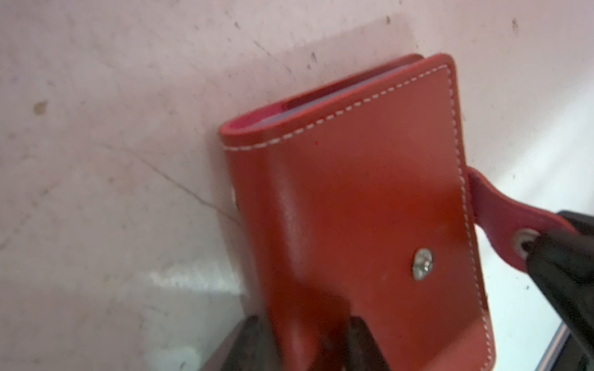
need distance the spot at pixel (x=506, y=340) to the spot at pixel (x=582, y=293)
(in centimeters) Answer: 12.4 cm.
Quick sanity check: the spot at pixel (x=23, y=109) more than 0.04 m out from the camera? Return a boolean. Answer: True
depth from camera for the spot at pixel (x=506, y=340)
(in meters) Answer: 0.206 m.
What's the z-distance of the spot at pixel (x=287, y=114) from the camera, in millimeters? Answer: 83 mm.
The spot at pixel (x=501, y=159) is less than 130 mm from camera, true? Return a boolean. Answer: False
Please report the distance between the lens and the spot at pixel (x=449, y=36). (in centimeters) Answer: 13.8 cm.
